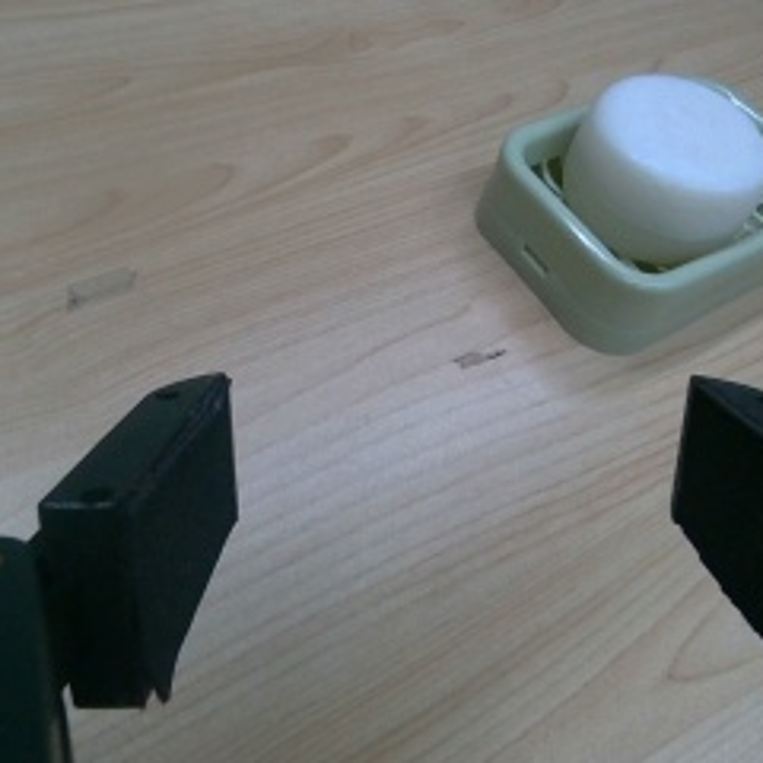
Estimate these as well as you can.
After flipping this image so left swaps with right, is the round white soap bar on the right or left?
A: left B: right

A: left

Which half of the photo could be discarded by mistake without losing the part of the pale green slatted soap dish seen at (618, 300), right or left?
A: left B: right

A: left

